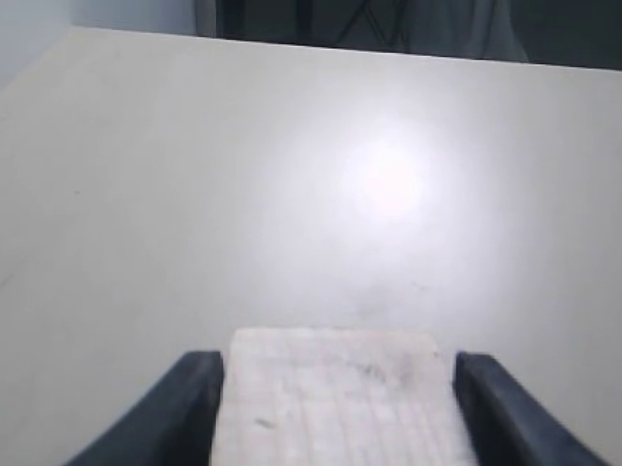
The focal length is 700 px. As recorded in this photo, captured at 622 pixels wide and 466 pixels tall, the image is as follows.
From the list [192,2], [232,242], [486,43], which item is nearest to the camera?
[232,242]

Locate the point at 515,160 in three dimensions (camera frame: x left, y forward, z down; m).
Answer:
(-0.190, 0.647, -0.067)

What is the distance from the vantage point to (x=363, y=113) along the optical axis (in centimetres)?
71.5

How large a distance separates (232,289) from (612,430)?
0.26 m

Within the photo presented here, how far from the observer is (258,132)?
0.68 metres

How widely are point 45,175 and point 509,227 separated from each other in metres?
0.39

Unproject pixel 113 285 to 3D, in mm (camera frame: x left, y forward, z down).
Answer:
(136, 494, 36)

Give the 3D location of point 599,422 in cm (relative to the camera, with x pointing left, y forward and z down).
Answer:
(-16.7, 40.6, 10.9)

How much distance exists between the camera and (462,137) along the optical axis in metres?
0.68

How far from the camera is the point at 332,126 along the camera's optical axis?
0.69m

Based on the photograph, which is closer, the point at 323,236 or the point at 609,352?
the point at 609,352

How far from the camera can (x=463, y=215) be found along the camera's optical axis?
1.883ft

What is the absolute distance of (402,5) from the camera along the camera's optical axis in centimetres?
254.6

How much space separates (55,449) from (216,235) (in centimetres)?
20.4

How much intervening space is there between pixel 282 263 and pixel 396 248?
8.9 centimetres

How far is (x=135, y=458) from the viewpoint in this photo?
0.256 feet

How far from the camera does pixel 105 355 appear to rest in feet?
1.45

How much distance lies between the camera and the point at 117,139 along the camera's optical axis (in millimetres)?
657

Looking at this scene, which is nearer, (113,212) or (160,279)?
(160,279)

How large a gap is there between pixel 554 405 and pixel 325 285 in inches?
6.68

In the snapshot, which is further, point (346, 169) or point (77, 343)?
point (346, 169)

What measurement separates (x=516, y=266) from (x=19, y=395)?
1.127ft

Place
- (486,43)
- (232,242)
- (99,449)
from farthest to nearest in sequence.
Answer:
(486,43) → (232,242) → (99,449)
